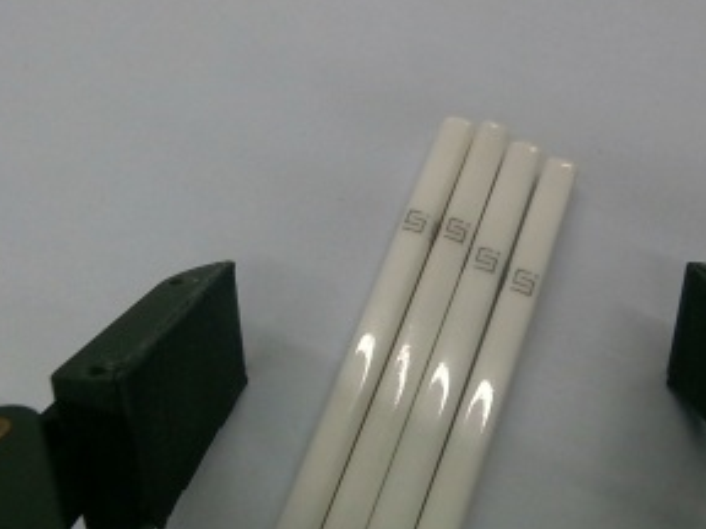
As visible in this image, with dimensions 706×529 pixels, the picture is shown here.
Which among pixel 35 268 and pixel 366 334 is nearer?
pixel 366 334

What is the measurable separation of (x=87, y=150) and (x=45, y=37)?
44mm

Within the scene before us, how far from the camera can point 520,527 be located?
8.7 cm

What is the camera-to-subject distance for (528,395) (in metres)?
0.10

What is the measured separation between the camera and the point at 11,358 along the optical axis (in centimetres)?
11.1

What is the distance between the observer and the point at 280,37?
145mm

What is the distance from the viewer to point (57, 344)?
0.11 m

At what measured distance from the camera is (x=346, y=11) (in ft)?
0.48

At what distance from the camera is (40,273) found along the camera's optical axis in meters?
0.12

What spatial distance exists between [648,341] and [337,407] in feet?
0.20

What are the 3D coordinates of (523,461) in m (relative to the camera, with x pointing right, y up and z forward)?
(0.030, -0.035, 0.092)

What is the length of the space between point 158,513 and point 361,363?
1.57 inches

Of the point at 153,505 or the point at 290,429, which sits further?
the point at 290,429

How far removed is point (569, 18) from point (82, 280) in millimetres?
137

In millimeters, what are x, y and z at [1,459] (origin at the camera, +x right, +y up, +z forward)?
(-35, -20, 58)

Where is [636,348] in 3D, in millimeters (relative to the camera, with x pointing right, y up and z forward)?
(55, -16, 98)

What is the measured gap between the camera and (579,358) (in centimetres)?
9.8

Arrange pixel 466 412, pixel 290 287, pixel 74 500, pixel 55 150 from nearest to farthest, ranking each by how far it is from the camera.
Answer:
pixel 74 500
pixel 466 412
pixel 290 287
pixel 55 150

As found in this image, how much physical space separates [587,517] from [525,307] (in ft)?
0.12

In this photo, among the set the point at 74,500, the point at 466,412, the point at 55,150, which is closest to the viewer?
the point at 74,500

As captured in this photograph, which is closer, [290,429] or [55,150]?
[290,429]

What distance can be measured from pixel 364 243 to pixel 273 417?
0.129 feet

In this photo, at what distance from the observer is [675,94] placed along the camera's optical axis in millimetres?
125
